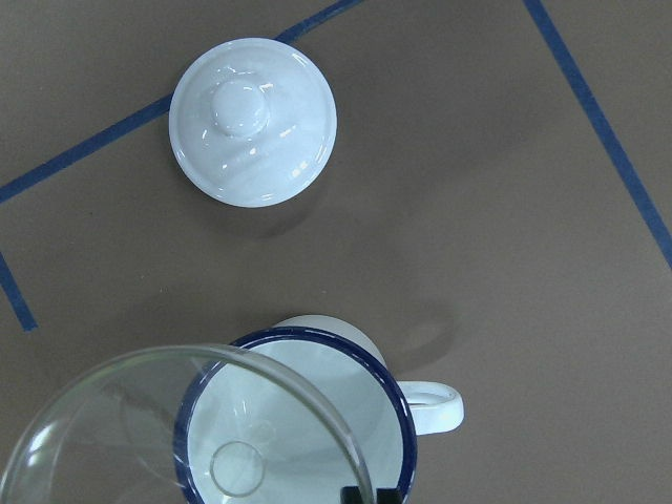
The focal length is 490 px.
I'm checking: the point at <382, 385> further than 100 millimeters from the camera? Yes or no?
Yes

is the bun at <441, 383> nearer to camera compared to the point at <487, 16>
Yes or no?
No bun in view, so I can't say.

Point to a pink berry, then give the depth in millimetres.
I can't spot any pink berry.

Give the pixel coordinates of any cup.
<397, 391>

